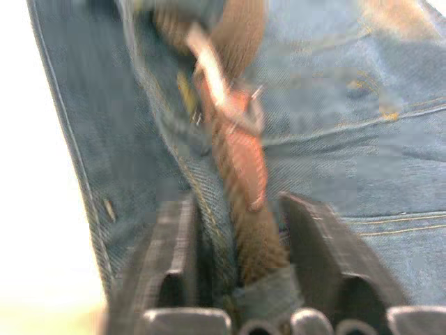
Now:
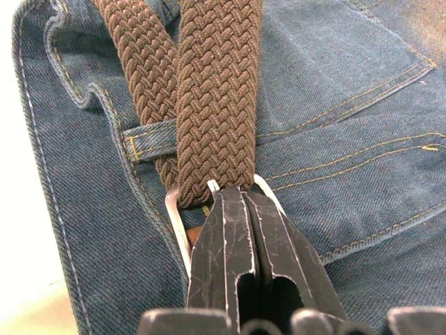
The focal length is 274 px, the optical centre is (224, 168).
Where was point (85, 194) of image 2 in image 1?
moved
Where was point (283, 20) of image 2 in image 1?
out of view
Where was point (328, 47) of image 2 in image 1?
[287, 0]
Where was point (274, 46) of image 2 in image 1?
out of view
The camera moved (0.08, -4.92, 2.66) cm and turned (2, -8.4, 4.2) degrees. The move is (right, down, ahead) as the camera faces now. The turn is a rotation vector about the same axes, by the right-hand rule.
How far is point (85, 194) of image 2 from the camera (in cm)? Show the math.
Match in image 1: it moved, so can't triangulate
Depth by eye ≈ 11.0 cm
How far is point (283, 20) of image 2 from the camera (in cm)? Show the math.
Match in image 1: out of view, so can't triangulate
Depth by eye ≈ 19.3 cm
